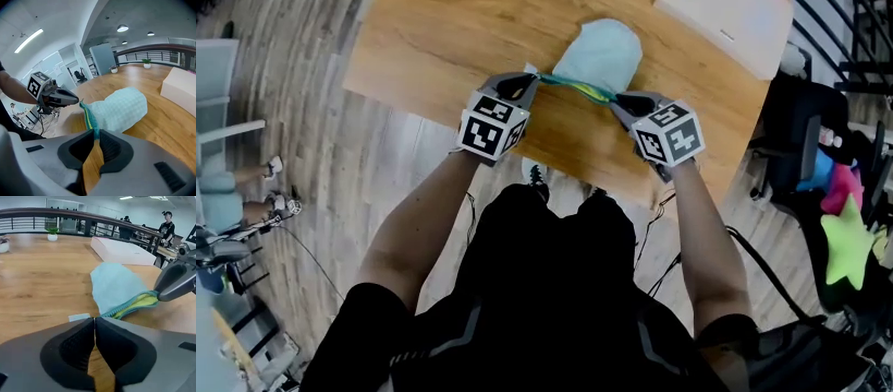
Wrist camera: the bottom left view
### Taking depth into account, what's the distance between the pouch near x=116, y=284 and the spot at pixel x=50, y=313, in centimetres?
15.2

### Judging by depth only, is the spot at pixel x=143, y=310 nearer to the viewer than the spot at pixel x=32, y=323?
no

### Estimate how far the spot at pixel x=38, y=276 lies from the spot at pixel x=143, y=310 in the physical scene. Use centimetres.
28.9

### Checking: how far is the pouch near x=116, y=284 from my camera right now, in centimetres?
21.5

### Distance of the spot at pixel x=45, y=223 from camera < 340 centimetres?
no

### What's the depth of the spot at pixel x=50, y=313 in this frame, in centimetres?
16.8

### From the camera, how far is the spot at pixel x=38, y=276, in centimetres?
23.2

